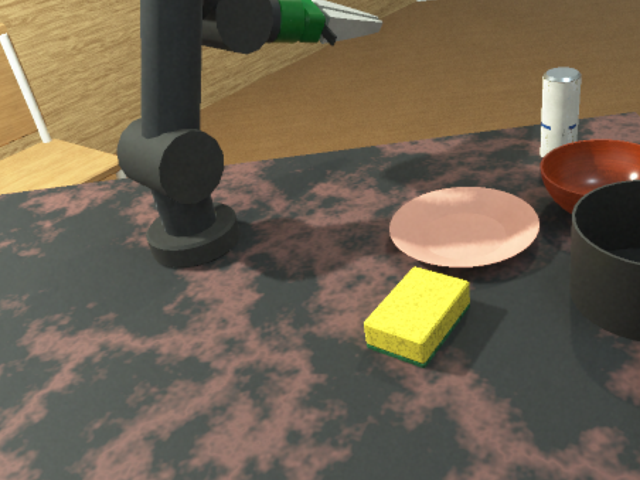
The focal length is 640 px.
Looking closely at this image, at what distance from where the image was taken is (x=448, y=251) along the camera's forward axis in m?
0.795

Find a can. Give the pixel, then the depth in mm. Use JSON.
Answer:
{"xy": [560, 108], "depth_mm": 895}

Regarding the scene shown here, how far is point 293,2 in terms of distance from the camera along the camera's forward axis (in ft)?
2.967

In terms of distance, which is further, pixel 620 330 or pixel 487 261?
pixel 487 261

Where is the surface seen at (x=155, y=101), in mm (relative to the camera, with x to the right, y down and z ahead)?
(-196, -166, 784)

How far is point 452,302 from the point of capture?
26.10 inches

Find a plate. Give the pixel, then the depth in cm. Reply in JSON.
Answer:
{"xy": [465, 227], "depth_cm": 83.4}

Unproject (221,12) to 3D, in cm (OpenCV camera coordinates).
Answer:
(-12.4, -28.8, 82.2)

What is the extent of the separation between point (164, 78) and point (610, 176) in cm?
60.0

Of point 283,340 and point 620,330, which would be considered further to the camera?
point 283,340

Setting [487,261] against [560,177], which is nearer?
[487,261]

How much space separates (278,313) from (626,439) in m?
0.392

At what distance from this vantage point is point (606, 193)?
0.699 meters

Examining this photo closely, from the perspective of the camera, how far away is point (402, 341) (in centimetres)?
63.6

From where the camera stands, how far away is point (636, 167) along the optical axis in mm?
835

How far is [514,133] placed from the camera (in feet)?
3.453

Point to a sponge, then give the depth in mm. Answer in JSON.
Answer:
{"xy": [418, 316], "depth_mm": 653}

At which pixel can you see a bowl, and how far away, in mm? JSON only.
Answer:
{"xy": [598, 167], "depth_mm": 866}

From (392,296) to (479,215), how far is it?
0.234m

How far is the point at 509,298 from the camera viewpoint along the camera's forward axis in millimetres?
708

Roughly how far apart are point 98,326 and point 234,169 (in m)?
0.399
